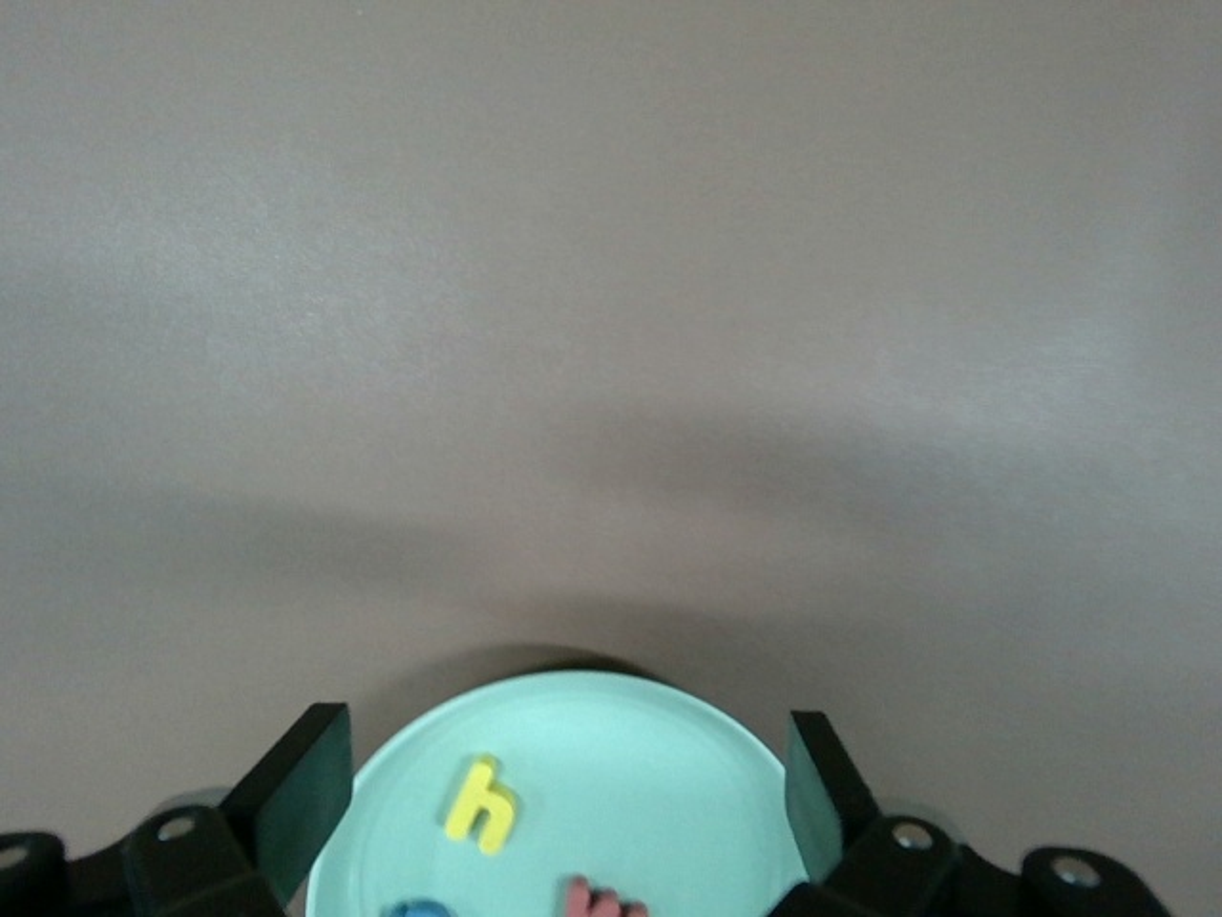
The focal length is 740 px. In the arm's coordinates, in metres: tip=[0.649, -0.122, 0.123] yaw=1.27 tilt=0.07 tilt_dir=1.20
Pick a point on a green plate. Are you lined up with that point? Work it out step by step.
Green plate: at (652, 797)
Where the gripper would land: (569, 594)
Offset right in the picture ≈ 0.031 m
Offset up in the picture ≈ -0.084 m
Picture right, in the arm's axes = (cos(yaw), sin(yaw)) = (cos(1.27), sin(1.27)) = (0.296, 0.955)
Picture up, in the arm's axes = (-sin(yaw), cos(yaw)) = (-0.955, 0.296)
Move = offset right × picture right + offset up × picture up = 0.031 × (0.296, 0.955) + (-0.084) × (-0.955, 0.296) = (0.089, 0.005) m
New position = tip + move = (0.649, -0.122) + (0.089, 0.005) = (0.738, -0.117) m
Distance to move = √(0.089² + 0.005²) = 0.089 m
Lined up (within 0.02 m)? 0.089 ≥ 0.02, so no
